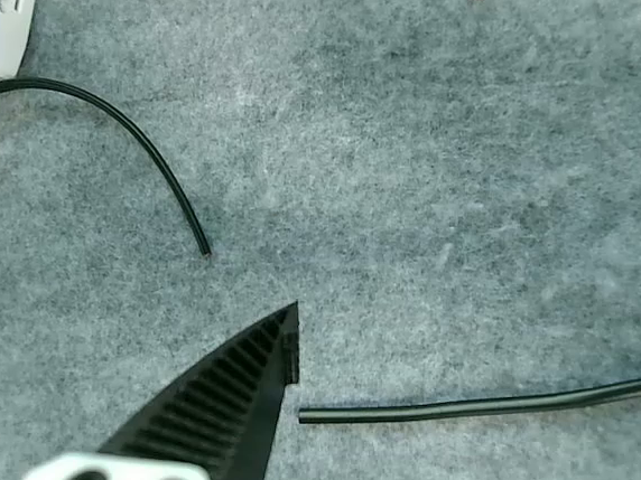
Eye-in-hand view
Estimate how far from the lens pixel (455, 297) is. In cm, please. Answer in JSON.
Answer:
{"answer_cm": 17.0}
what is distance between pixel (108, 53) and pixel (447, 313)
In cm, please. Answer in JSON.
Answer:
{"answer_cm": 16.0}
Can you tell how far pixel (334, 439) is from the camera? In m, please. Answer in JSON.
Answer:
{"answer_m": 0.176}
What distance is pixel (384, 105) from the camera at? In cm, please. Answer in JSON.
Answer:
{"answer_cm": 17.6}
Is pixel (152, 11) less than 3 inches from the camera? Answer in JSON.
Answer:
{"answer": false}
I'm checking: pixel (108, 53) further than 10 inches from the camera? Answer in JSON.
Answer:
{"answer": false}
